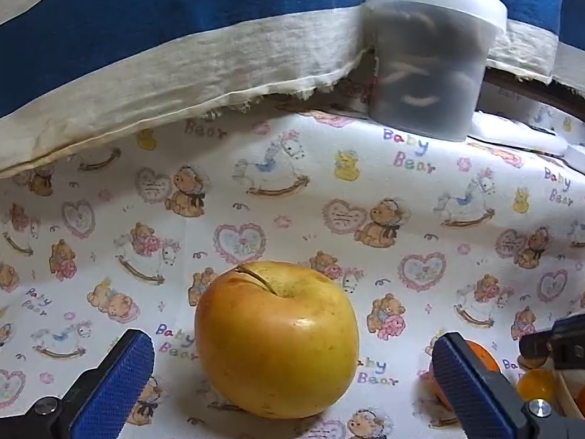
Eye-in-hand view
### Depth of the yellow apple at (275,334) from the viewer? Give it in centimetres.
14.7

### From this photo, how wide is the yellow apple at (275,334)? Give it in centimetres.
8.0

